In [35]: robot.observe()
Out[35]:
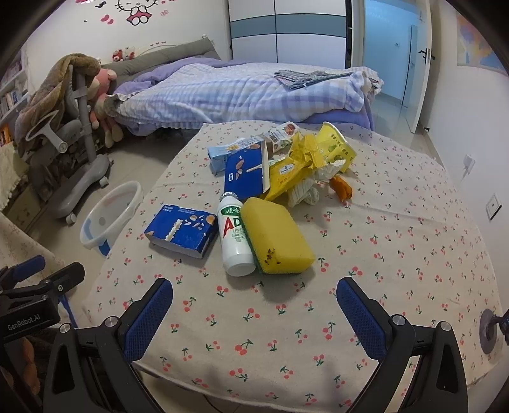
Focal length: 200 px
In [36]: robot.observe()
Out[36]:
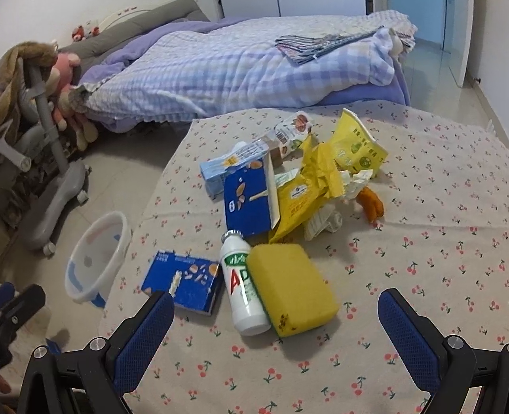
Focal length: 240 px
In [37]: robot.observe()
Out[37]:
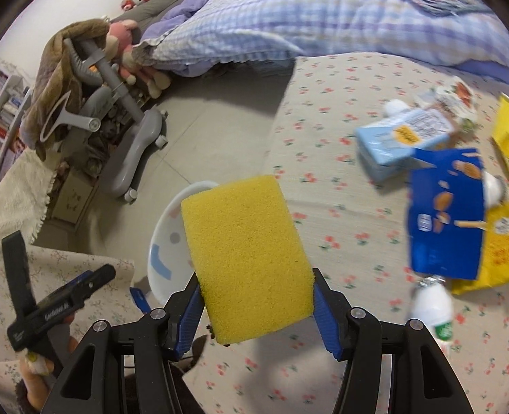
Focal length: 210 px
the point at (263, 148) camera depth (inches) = 27
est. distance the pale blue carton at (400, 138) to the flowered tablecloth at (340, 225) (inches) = 4
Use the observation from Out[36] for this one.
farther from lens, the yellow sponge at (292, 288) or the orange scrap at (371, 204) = orange scrap
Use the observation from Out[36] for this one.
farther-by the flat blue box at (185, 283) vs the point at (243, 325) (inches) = 2
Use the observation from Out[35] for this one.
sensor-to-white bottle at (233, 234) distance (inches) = 8
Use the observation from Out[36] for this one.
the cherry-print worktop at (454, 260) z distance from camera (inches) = 9
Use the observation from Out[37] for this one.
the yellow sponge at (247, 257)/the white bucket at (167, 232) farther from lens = white bucket
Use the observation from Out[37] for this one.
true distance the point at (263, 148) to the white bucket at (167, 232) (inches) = 18
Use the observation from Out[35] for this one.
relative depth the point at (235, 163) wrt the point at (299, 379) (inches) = 7
